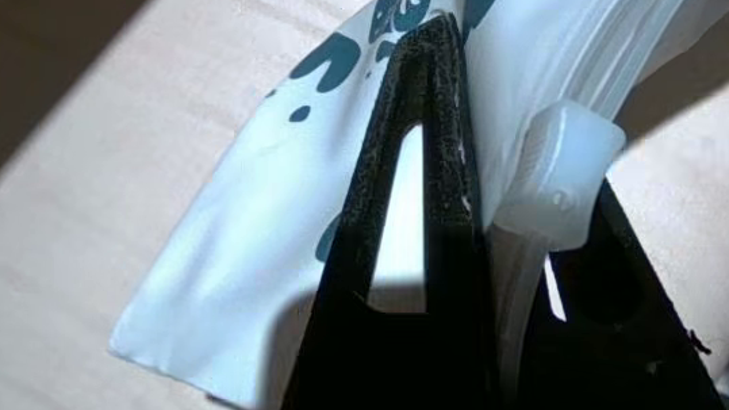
Q1. What is the depth value of the little white zip slider (centimetres)? Just the number.
A1. 8.4

Q2. From end to end, how long is the little white zip slider (centimetres)? Just the number.
A2. 1.4

